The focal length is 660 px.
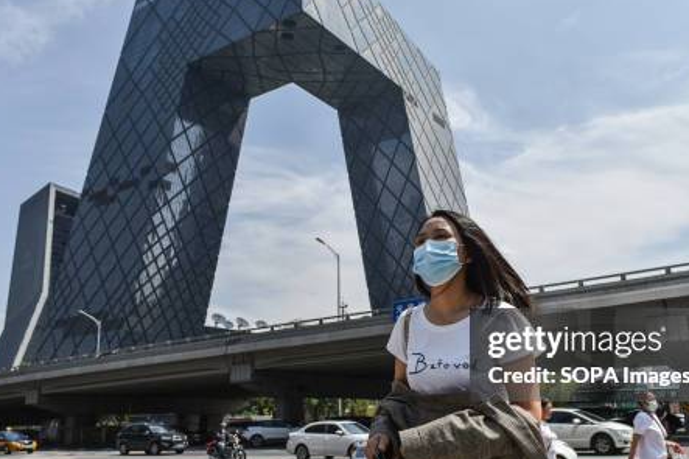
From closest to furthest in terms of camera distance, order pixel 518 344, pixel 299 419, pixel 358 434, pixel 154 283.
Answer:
pixel 518 344 < pixel 358 434 < pixel 299 419 < pixel 154 283

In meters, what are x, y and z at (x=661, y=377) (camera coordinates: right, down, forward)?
(2.45, 1.14, 4.90)

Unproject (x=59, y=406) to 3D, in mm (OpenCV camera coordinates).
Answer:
(-23455, 14684, 55366)

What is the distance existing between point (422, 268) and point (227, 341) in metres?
42.3

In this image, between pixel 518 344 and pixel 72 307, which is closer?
pixel 518 344

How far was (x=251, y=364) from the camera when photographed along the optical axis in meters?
43.7

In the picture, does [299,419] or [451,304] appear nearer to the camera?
[451,304]

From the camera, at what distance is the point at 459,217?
2856 mm

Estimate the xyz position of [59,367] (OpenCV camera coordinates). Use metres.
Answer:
(-21.80, 10.67, 51.56)

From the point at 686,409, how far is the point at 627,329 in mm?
25966

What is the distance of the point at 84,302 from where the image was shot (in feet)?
249

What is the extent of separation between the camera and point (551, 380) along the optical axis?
12.2ft

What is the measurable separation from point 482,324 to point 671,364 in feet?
11.1

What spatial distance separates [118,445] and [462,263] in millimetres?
38454

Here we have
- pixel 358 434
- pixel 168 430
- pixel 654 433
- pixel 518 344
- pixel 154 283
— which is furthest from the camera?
pixel 154 283

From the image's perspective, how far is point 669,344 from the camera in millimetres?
5741

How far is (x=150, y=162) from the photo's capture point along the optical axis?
77.3m

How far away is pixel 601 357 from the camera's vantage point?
4369mm

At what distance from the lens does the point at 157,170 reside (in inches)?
3003

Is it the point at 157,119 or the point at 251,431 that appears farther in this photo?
the point at 157,119

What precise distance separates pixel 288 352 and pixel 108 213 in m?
46.2

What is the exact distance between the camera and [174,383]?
52.8 meters

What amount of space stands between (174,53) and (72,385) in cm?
4325
